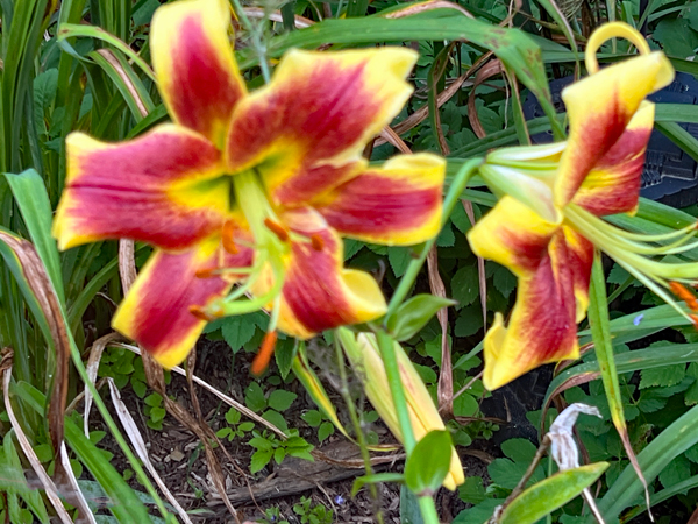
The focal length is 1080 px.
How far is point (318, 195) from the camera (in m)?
0.483
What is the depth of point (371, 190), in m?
0.480
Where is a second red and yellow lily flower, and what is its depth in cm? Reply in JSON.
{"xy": [572, 212], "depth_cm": 52.7}
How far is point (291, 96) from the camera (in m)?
0.445
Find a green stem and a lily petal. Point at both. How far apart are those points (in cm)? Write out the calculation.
Green stem: pixel (429, 242), depth ≈ 47.2 cm
Lily petal: pixel (533, 295), depth ≈ 51.0 cm
Gap in the image plane ≈ 5.7 cm
Depth gap = 51.0 - 47.2 = 3.8 cm
Distance = sqrt(gap in the image plane^2 + depth gap^2) = sqrt(5.7^2 + 3.8^2) = 6.9 cm
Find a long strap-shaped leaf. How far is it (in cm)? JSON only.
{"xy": [607, 358], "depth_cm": 54.4}
